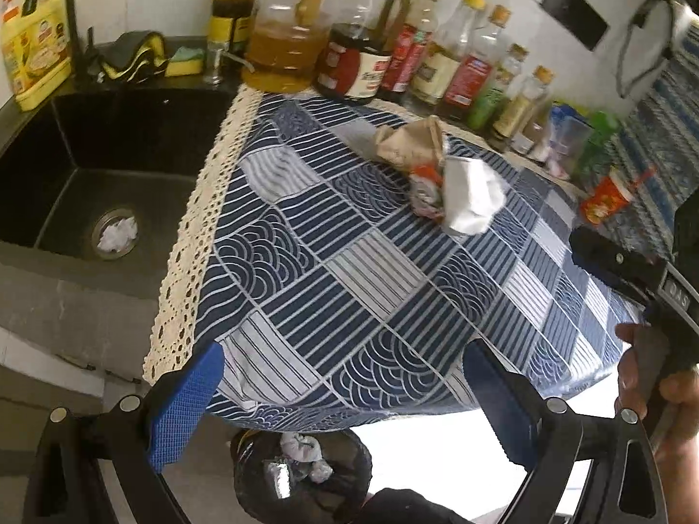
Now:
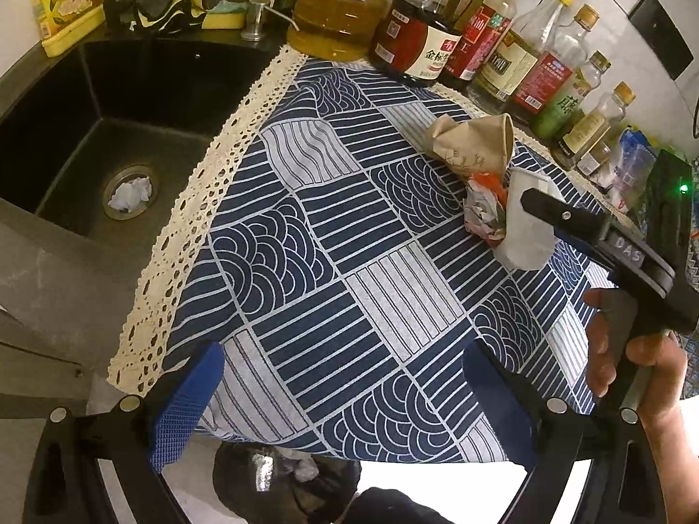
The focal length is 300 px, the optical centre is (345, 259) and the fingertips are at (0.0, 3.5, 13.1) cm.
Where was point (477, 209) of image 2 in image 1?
[421, 195]
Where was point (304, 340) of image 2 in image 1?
[303, 313]
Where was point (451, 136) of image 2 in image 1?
[391, 141]
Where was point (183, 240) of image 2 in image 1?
[193, 251]
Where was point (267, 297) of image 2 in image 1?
[268, 284]
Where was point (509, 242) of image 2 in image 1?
[451, 215]
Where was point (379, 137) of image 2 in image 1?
[333, 153]
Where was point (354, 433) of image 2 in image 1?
[357, 381]
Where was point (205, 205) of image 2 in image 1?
[206, 223]
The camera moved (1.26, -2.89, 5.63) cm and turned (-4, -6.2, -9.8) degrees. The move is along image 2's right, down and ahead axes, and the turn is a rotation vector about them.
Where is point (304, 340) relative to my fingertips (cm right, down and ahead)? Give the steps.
Match in image 1: (303, 313)
Lens distortion: small
Without the rotation = (303, 313) rotated by (4, 6.2, 9.8) degrees = (329, 286)
Parallax in y = 286 - 340 = -54 px
Pixels from centre = 286 - 259 = 27 px
Depth = (focal length * move down - pixels from centre * move ahead) / parallax = (300 * (-2.89) - 27 * 5.63) / (-54) = (-867 - 152.01) / (-54) = -1019.01 / (-54) = 18.9 cm
Right of the camera ≈ -2.7 cm
Down from the camera ≈ 5.3 cm
From the fingertips = (right, down, depth) - fingertips = (-2.7, 5.3, 18.9) - (0.0, 3.5, 13.1) = (-2.7, 1.8, 5.8) cm
Between the fingers? no
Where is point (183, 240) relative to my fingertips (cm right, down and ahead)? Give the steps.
Match in image 1: (193, 251)
Lens distortion: large, but it mostly cancels out here
Without the rotation = (193, 251) rotated by (4, 6.2, 9.8) degrees = (236, 209)
Parallax in x = 236 - 183 = 53 px
Pixels from centre = 236 - 345 = -109 px
Depth = (focal length * move right - pixels from centre * move ahead) / parallax = (300 * 1.26 - (-109) * 5.63) / 53 = (378 - (-613.67)) / 53 = 991.67 / 53 = 18.7 cm
Right of the camera ≈ -11.3 cm
Down from the camera ≈ -1.3 cm
From the fingertips = (right, down, depth) - fingertips = (-11.3, -1.3, 18.7) - (0.0, 3.5, 13.1) = (-11.3, -4.8, 5.6) cm
Between the fingers? no
